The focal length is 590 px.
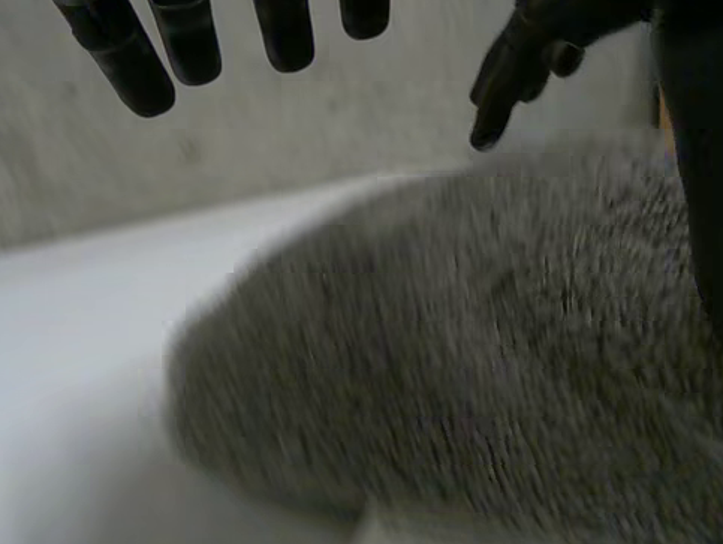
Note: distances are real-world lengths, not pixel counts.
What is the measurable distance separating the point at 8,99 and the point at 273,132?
0.282m

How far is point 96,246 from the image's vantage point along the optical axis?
0.583 m

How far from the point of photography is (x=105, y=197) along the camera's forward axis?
63.2 centimetres

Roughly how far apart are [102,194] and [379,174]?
367mm

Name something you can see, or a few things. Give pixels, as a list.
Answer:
- towel [497, 369]

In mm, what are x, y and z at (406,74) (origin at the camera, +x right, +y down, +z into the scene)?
(64, -282, 828)

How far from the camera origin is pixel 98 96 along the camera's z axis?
1.997 ft

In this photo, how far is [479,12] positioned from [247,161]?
0.446m

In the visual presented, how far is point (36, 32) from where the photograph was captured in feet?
1.862

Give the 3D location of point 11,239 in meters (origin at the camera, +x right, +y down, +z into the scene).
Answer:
(-0.347, -0.033, 0.588)

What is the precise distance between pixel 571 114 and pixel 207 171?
0.676 metres

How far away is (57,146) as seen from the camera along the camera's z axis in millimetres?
597

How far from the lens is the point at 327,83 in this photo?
0.759 metres

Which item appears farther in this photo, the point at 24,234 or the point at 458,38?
the point at 458,38

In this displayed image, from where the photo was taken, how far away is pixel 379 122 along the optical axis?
0.816m

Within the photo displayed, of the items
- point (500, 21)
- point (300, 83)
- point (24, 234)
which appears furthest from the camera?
point (500, 21)

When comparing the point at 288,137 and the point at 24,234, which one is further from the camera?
the point at 288,137

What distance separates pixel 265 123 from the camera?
2.363 ft
